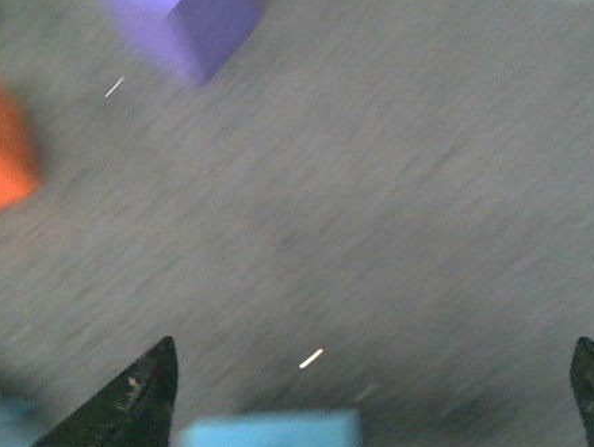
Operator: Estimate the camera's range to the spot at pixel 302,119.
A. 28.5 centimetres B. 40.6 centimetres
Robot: A
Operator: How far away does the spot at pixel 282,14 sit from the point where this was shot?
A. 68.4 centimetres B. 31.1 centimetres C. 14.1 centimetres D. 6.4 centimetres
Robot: B
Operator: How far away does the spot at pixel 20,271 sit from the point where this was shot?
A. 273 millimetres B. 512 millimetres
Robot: A
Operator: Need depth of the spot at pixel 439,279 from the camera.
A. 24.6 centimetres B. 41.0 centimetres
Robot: A
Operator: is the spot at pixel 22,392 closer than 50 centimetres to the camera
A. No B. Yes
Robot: B
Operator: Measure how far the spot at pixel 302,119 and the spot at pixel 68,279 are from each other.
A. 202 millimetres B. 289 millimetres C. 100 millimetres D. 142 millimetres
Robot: D
